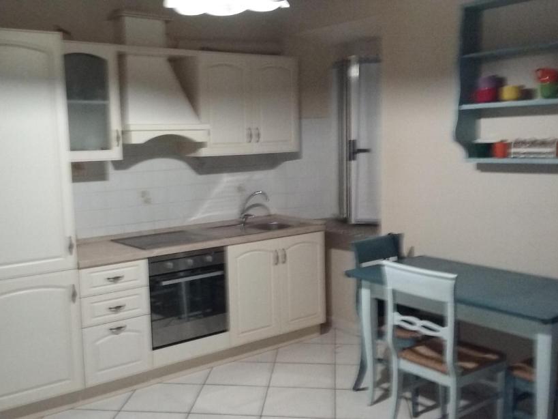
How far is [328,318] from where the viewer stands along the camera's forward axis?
4.51 meters

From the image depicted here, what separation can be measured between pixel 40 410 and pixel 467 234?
2.51 meters

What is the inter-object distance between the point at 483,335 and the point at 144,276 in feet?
6.35

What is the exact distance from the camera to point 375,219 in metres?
4.43

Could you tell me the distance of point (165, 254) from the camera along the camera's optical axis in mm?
3438

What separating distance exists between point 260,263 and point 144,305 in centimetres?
83

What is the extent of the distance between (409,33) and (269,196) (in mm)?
1628

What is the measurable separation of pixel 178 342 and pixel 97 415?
0.63 m

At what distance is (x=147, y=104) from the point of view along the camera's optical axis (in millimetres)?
3570

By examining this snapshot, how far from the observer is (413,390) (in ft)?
10.0

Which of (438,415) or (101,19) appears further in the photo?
(101,19)

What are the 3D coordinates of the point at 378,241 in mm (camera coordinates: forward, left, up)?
(3397, -570, -182)

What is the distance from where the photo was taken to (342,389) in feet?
11.1

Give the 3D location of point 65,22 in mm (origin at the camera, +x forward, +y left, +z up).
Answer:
(3516, 1278, 1121)

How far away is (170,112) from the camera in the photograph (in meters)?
3.67

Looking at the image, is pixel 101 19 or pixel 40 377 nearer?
pixel 40 377

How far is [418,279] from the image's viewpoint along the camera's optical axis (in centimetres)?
262

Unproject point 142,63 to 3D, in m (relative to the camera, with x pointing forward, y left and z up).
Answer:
(3.57, 0.83, 0.89)

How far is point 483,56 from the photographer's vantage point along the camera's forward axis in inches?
120

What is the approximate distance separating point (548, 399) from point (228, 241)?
78.2 inches
